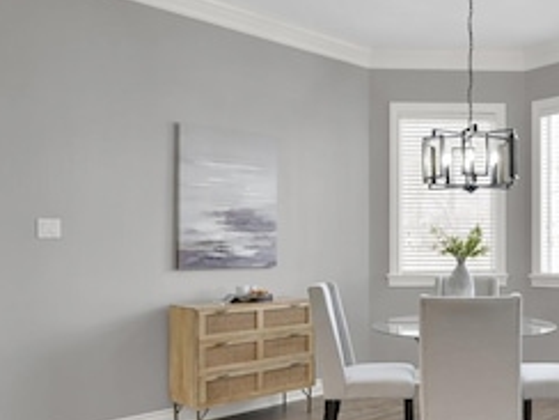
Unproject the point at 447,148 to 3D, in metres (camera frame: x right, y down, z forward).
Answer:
(0.97, -0.35, 3.68)

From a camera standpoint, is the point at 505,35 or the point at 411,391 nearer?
the point at 411,391

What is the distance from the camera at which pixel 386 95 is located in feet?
17.9

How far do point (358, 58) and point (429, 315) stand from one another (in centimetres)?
316

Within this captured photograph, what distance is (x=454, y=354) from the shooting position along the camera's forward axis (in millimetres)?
2760

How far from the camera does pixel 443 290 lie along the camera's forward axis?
157 inches

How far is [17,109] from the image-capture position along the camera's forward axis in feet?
13.2

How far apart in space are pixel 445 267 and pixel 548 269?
32.8 inches

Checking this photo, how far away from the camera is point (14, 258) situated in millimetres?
3972

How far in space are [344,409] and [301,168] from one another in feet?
5.95

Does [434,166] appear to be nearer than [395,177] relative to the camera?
Yes

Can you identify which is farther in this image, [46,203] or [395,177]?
[395,177]

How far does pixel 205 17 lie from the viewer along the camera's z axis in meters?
4.69

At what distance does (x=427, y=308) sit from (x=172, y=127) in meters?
2.40

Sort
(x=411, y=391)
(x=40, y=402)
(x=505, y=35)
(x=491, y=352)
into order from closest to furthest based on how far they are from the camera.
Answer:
(x=491, y=352) → (x=411, y=391) → (x=40, y=402) → (x=505, y=35)

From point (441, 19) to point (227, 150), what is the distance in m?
1.75

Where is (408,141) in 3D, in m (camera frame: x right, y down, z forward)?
(1.09, -0.56, 5.39)

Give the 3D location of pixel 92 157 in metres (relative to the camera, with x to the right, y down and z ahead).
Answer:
(-1.03, -0.29, 4.26)

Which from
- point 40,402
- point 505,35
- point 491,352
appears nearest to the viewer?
point 491,352

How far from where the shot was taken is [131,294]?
14.3 ft

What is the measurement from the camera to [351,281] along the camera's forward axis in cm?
529

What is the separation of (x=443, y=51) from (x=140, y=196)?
2.63 meters

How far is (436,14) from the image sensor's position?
4574 mm
